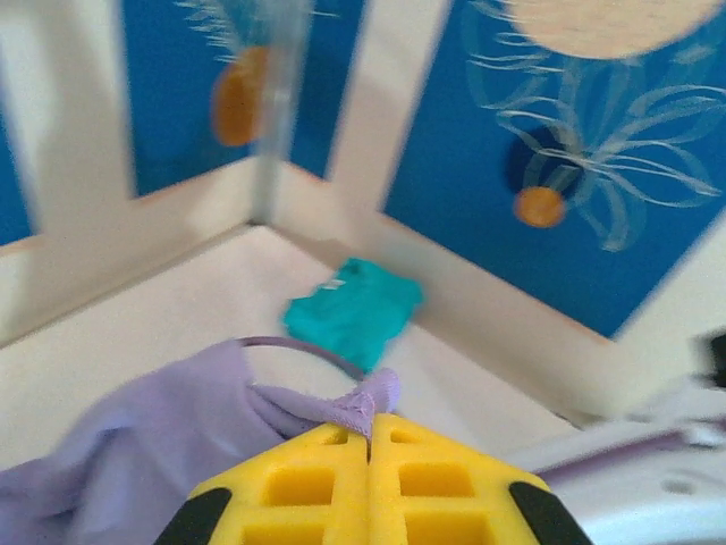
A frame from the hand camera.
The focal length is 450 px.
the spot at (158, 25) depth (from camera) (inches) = 21
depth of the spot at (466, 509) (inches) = 2
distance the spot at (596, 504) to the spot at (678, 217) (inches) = 18
